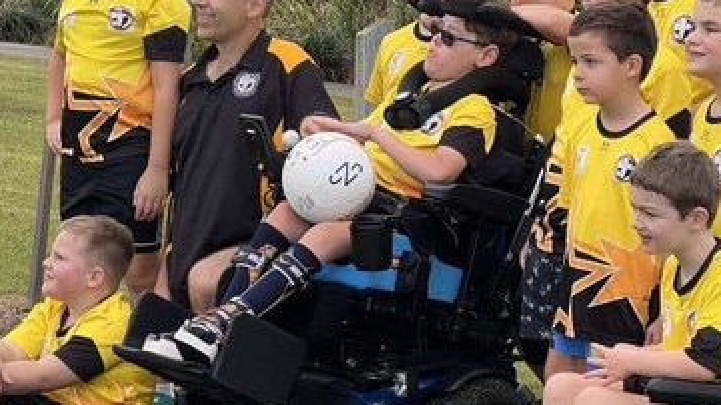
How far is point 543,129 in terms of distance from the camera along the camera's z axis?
6856 millimetres

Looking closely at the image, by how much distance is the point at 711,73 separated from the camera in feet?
18.8

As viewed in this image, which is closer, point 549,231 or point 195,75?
point 549,231

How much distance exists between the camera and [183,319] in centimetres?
665

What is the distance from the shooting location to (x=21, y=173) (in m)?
14.2

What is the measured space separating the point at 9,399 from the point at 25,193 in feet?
21.7

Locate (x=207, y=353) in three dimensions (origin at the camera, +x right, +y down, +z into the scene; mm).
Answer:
(-455, 449, 6188)

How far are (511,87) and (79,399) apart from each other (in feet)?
5.66

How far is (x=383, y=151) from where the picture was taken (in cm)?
646

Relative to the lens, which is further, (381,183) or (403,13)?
(403,13)

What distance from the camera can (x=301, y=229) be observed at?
6454mm

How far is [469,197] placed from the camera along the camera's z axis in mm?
6335

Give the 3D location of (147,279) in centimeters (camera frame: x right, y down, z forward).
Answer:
(-81, 29, 791)

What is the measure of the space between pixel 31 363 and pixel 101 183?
1.17 metres

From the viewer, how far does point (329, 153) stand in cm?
622

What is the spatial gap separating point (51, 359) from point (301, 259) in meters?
0.97

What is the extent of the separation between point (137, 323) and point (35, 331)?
0.56m

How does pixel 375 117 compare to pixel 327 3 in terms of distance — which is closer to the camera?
pixel 375 117

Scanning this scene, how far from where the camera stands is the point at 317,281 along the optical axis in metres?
6.39

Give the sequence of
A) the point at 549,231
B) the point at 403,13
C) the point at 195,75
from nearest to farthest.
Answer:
the point at 549,231, the point at 195,75, the point at 403,13

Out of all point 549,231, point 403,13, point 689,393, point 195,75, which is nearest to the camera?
point 689,393

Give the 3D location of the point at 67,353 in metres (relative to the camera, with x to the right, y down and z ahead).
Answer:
(-0.94, 0.49, 6.68)

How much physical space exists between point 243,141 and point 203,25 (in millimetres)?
479
